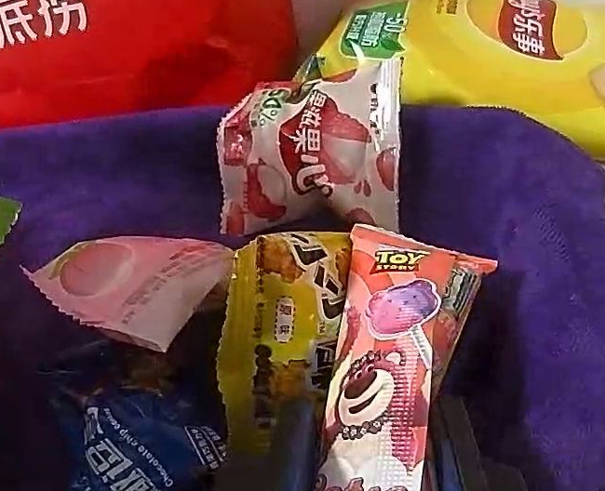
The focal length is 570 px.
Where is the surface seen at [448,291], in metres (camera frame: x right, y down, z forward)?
(0.031, 0.010, 0.120)

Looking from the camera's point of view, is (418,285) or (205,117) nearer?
(418,285)

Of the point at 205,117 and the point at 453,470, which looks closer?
the point at 453,470

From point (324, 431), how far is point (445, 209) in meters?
0.116

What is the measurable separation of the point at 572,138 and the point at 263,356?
165 millimetres

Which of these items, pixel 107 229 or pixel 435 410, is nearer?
pixel 435 410

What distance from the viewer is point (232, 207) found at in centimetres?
22.5

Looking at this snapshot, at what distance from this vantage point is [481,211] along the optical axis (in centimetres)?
19.1

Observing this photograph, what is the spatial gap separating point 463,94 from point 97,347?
171 mm

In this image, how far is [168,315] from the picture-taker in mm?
153

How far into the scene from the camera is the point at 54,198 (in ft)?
0.855

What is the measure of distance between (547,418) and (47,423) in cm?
14.9

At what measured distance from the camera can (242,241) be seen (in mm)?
221

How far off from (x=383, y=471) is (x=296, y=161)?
0.133 metres

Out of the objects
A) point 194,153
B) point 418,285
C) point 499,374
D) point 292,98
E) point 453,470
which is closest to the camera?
point 453,470

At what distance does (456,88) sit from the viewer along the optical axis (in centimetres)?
22.7

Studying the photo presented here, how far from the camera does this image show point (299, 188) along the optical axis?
0.688 ft

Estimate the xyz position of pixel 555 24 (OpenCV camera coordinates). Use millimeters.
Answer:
(119, -109, 245)

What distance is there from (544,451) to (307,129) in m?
0.140

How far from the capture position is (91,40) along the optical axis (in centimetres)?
23.7

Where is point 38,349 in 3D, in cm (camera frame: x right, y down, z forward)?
(-9.8, 3.7, 19.3)

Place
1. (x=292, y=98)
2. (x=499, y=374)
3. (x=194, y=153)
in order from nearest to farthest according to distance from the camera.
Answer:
(x=499, y=374) < (x=292, y=98) < (x=194, y=153)

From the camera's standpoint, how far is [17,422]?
0.170 metres
